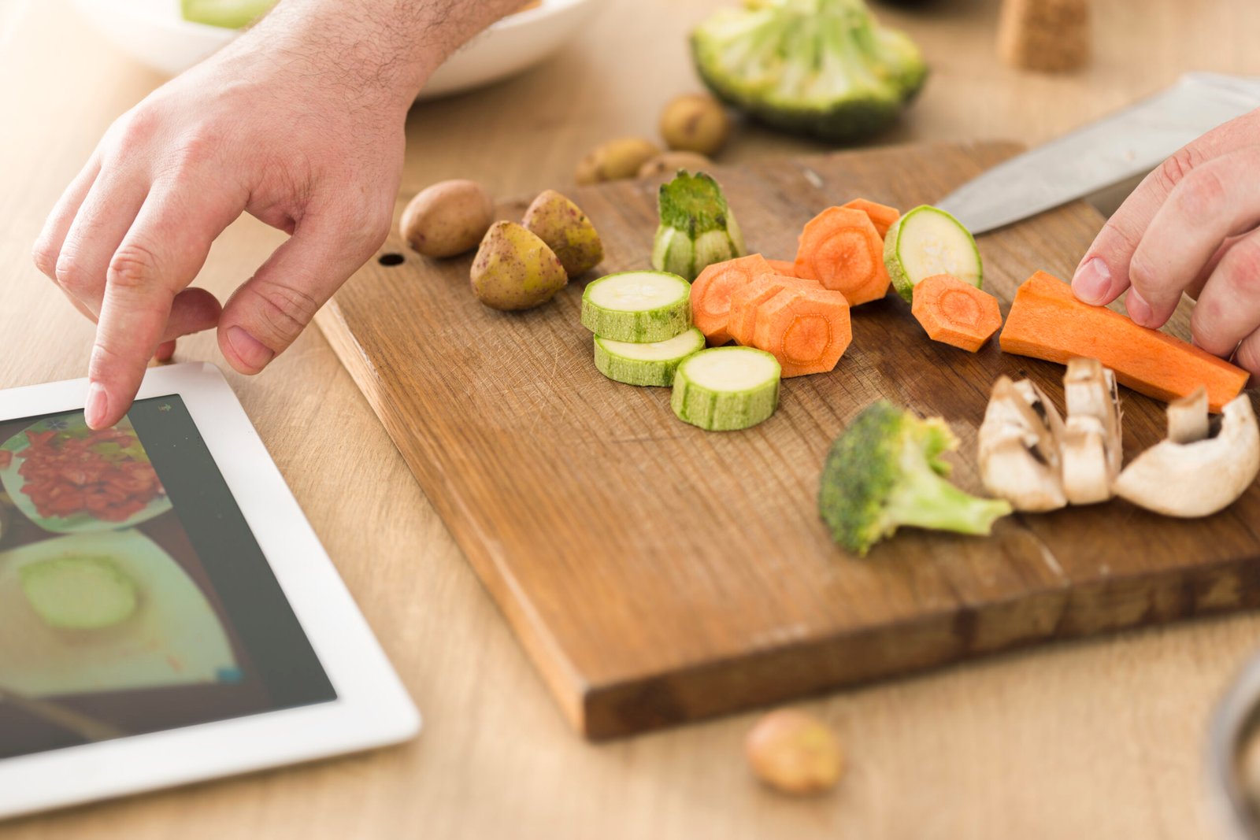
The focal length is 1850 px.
Would you say the sliced mushroom at 1090,432 is wider than 4 centimeters? Answer yes or no.
No.
Would you say the broccoli floret at 896,481 is wider than 3 centimeters? Answer yes or no.
Yes.
Would you say the small potato at 794,752 is wider than 5 centimeters? Answer yes or no.
No.
The sliced mushroom at 1090,432 or the orange carrot slice at 1114,344 bigger? Use a full sentence.
Of the sliced mushroom at 1090,432 and the orange carrot slice at 1114,344, the one you would call bigger is the orange carrot slice.
How far away does the broccoli floret at 896,481 sit from the point where this was shot? Use a full sentence.
The estimated depth of the broccoli floret at 896,481 from the camera is 62.1 centimeters.
